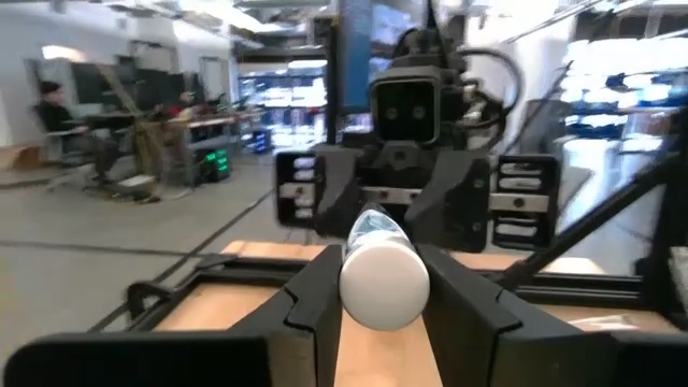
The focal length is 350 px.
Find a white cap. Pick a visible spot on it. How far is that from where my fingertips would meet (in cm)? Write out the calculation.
Where the fingertips would meet: pixel (379, 258), depth ≈ 11.0 cm
White cap: pixel (383, 277), depth ≈ 8.5 cm
Forward = object depth - fingertip depth = 8.5 - 11.0 = -2.5 cm
Right of the fingertips ≈ -0.1 cm
Down from the fingertips ≈ 0.1 cm
Total distance = √(forward² + right² + down²) = √((-2.5)² + (-0.1)² + 0.1²) = 2.5 cm
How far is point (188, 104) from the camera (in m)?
4.861
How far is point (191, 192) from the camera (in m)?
4.352
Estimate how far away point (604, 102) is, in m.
4.625
